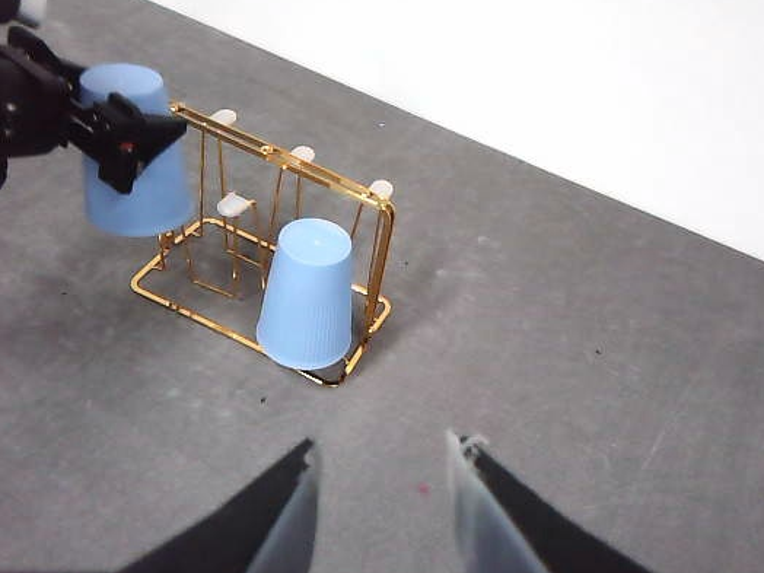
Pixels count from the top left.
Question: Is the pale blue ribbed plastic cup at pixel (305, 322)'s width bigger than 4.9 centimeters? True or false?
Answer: true

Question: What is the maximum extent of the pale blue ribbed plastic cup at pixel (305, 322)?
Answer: approx. 12.4 centimeters

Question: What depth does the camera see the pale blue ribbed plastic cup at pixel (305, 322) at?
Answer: approx. 51.2 centimeters

